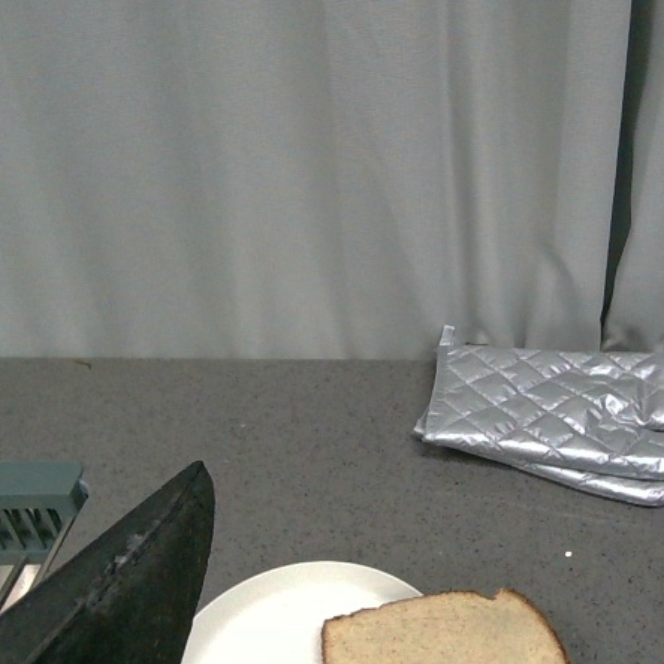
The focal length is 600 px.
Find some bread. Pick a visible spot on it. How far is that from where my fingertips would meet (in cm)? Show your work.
Where the fingertips would meet: at (460, 476), depth: about 10.2 cm
Bread: at (455, 654), depth: about 33.1 cm
Ahead = object depth - fingertip depth = 33.1 - 10.2 = 22.9 cm
Right of the fingertips: about 2.0 cm
Down from the fingertips: about 14.1 cm
Distance = sqrt(ahead^2 + right^2 + down^2) = sqrt(22.9^2 + 2.0^2 + 14.1^2) = 27.0 cm
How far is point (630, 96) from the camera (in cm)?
50.8
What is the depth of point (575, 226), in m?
0.553
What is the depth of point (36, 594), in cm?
6.8
